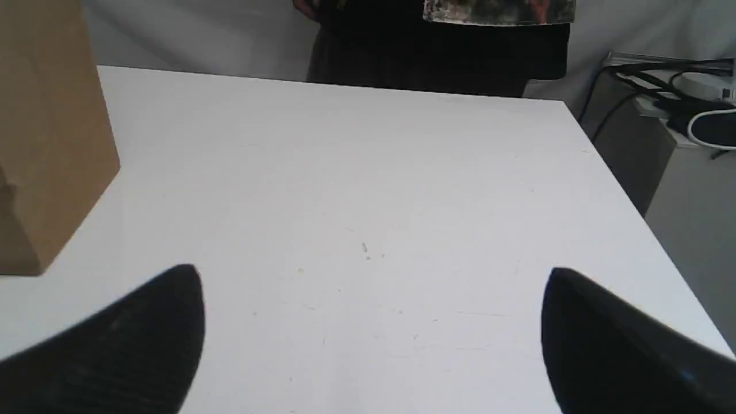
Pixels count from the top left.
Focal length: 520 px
1. distance from camera to pixel (637, 349)? Measure in cm. Roughly is fine.
8 cm
2. Quick check: how far is pixel (36, 233) from pixel (695, 75)? Measure in cm. Roughly is fine.
142 cm
3. How far off is pixel (107, 287) from whoever took this picture? Measure in cm. Roughly is fine.
36 cm
4. Is distance camera to pixel (720, 135) smaller than 200 cm? True or false?
true
5. I wonder if pixel (276, 21) is further away from the camera than pixel (572, 395). True or false?
true
